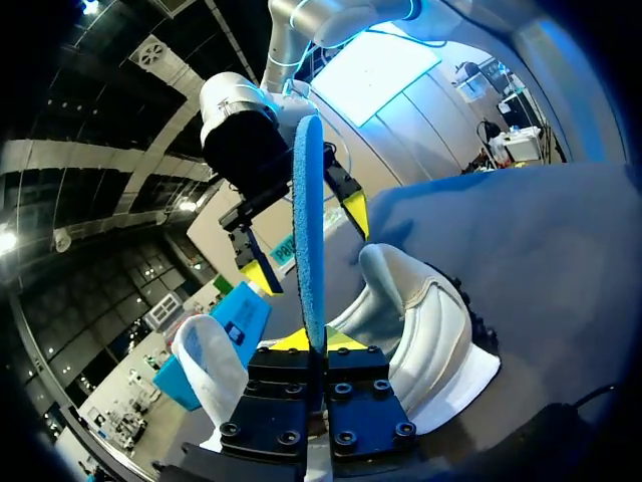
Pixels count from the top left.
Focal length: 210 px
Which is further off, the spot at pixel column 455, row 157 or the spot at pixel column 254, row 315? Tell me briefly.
The spot at pixel column 455, row 157, by depth.
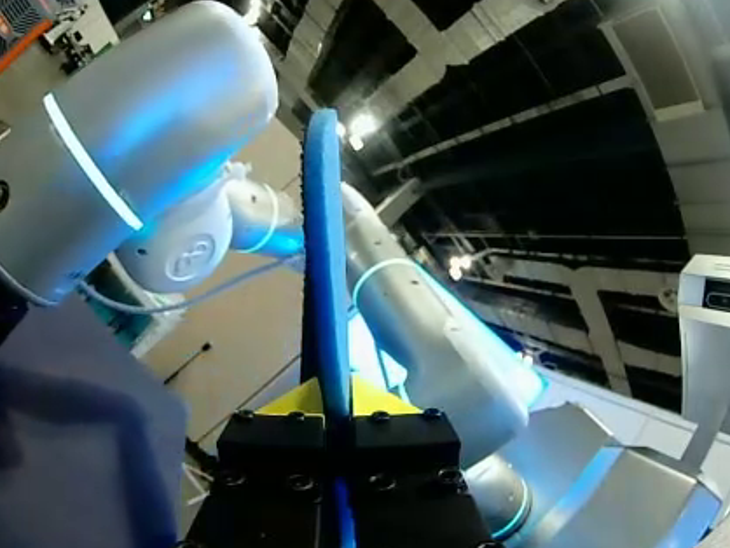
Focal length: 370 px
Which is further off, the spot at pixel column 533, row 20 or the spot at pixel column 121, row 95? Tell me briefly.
The spot at pixel column 533, row 20, by depth.
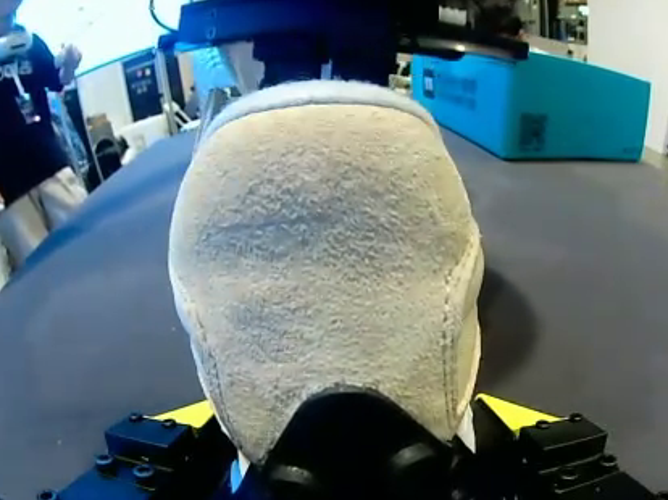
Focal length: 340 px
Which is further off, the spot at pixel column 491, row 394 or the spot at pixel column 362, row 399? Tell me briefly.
The spot at pixel column 491, row 394, by depth.
